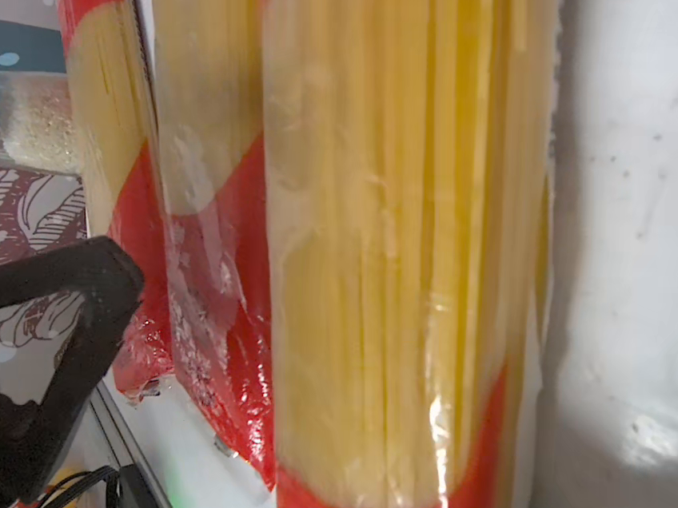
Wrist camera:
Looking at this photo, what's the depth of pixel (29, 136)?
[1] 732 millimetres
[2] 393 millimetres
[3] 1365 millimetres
[2] 393 millimetres
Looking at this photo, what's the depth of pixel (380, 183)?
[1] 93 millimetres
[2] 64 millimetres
[1] 93 millimetres
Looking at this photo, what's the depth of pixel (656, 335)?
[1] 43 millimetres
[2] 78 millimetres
[2] 78 millimetres
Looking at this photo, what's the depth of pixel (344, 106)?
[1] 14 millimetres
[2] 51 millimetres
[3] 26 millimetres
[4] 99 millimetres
[4] 99 millimetres
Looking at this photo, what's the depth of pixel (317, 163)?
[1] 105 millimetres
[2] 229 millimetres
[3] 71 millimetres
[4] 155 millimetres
[1] 105 millimetres
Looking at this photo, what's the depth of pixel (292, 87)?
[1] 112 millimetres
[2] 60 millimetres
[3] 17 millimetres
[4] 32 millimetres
[1] 112 millimetres
